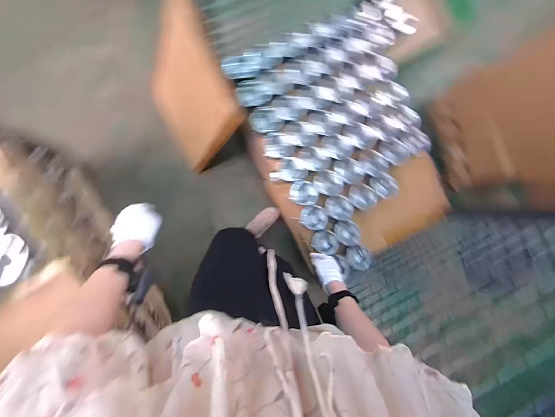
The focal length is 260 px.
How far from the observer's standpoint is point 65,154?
125.2cm

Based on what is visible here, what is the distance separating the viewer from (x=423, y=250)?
3.283 feet

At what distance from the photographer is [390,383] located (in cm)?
23.7

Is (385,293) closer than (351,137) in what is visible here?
Yes

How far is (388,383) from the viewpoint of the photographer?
23.7 centimetres

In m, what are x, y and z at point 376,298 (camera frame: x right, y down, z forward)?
(0.307, 0.277, 0.816)

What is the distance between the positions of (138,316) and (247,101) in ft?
3.21

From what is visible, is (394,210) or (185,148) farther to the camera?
(185,148)

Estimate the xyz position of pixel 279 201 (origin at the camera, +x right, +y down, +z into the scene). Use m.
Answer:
(0.008, -0.035, 1.283)

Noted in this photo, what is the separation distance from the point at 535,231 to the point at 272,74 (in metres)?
1.00

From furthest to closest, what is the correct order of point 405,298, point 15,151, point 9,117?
point 9,117 → point 15,151 → point 405,298

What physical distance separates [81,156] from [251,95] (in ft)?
3.01

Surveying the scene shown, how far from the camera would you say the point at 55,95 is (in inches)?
46.88

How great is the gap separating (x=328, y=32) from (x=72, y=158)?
4.303ft

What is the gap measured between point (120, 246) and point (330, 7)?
4.529 feet

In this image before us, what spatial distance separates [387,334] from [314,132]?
788 millimetres

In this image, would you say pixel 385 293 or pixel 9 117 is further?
pixel 9 117

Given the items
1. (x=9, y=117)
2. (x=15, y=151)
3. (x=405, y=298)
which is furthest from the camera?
(x=9, y=117)

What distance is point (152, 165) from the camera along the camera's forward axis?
148.4cm

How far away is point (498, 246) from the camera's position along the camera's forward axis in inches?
30.39

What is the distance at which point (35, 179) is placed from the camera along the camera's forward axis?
94.6 cm

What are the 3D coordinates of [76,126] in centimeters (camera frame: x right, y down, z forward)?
(-96.6, -39.5, 126.6)

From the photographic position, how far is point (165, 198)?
152.6 centimetres
